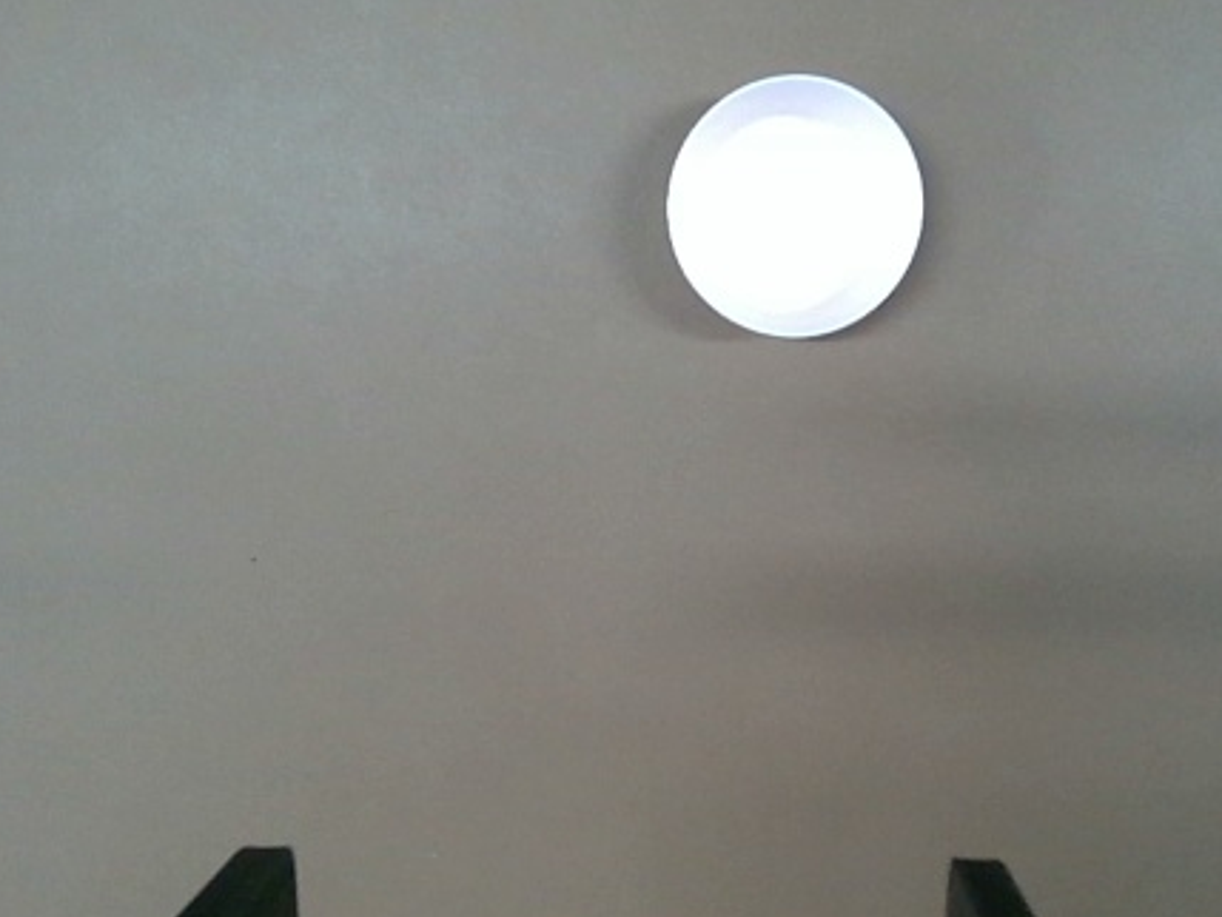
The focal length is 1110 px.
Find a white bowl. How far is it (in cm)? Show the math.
Position in the image: (793, 209)
Opposite edges: (794, 75), (794, 337)
Apparent size = 337 - 75 = 262 px
Physical size ≈ 12.6 cm
Distance = focal length × physical size / apparent size = 1110 × 12.6 / 262 = 53.4 cm
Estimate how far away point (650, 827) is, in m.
0.624
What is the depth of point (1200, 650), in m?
0.604
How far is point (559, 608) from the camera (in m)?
0.600
